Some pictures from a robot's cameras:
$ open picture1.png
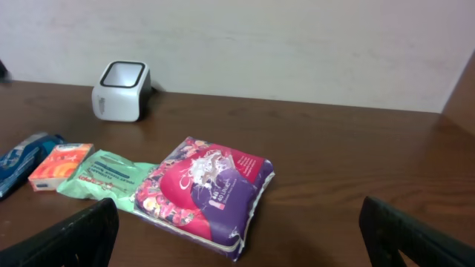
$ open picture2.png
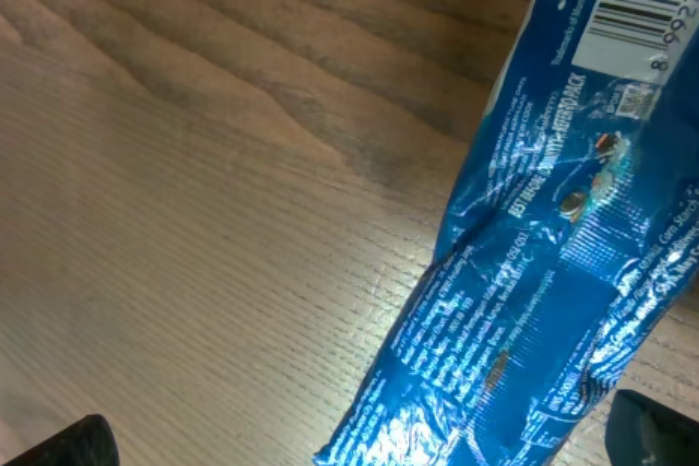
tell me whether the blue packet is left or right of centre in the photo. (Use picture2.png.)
right
